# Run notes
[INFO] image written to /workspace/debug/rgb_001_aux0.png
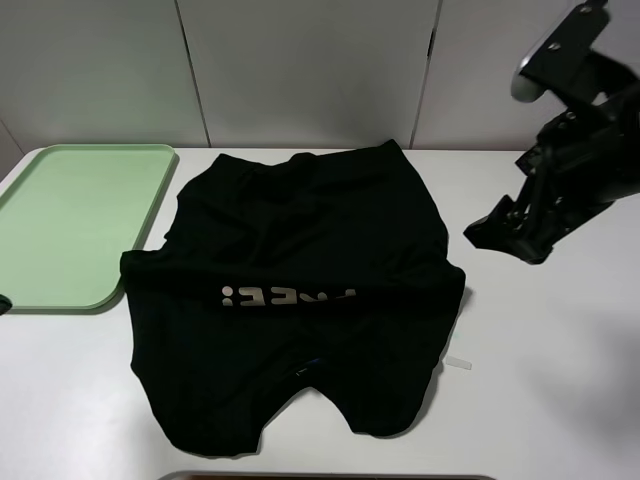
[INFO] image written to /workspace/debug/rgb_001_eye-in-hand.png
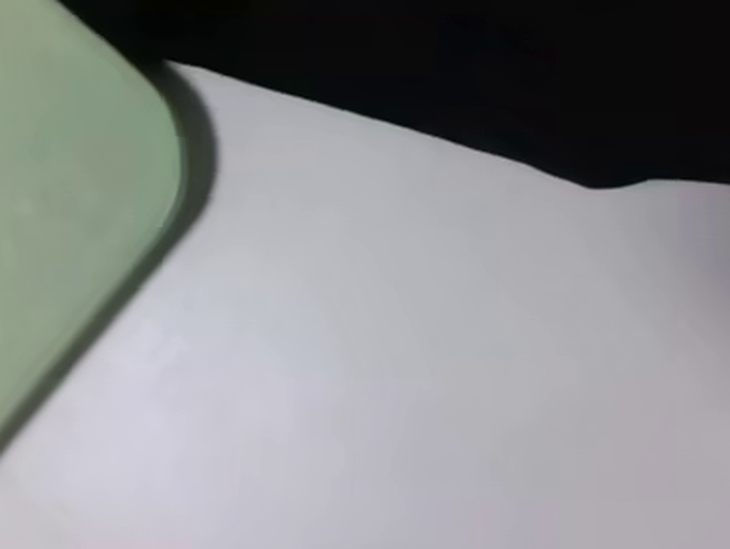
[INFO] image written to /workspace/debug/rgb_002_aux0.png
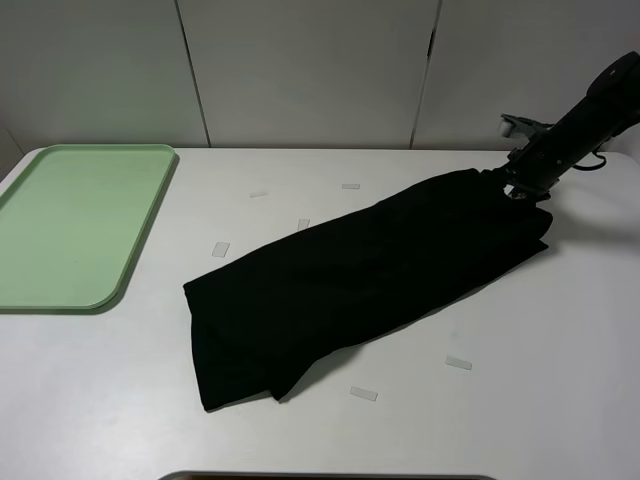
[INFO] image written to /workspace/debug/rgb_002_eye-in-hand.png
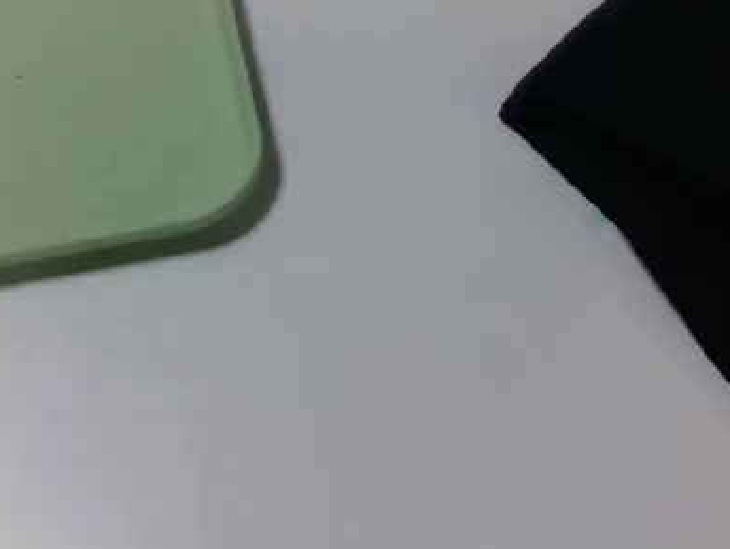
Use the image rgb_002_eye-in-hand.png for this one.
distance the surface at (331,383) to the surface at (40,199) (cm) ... 12.9
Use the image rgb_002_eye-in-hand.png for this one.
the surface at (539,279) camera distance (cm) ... 40.9
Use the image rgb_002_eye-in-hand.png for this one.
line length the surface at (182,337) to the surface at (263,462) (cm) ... 5.3
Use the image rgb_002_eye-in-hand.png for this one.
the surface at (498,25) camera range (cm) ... 46.2
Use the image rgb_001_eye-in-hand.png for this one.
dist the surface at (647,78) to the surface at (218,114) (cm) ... 13.4
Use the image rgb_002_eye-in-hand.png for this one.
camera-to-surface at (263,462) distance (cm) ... 37.5
